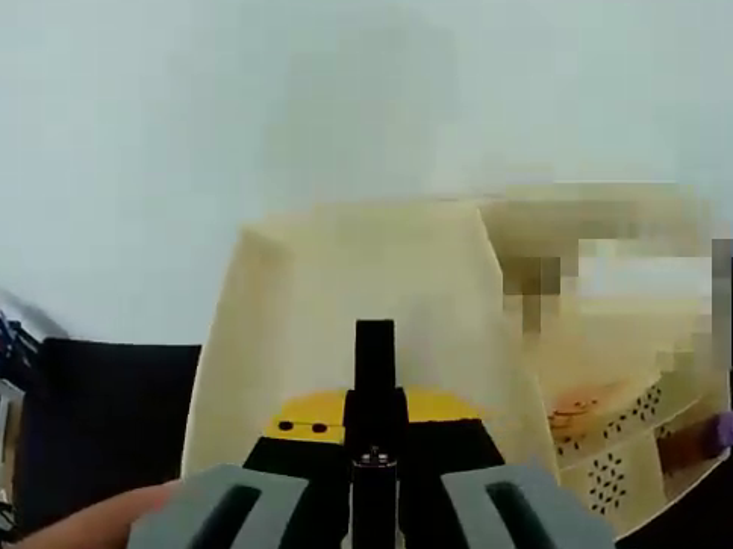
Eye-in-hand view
[request] Point column 126, row 80 and point column 229, row 189: which is further from the camera?
[reply] Point column 229, row 189
[request] Next: point column 467, row 235 or point column 249, row 384, which is closer to the camera?
[reply] Point column 249, row 384
[request] depth from camera for the cream organizer at column 361, row 306
[reply] 14.2 cm
[request] Could you tell me how far apart the cream organizer at column 361, row 306 and point column 527, row 203 really are?
[reply] 10.9 cm
[request] I'd like the distance from the camera to point column 112, row 301.
[reply] 22.3 cm
[request] In three-dimensional space, how far apart are point column 112, row 301 and point column 229, row 189?
[reply] 19.1 cm
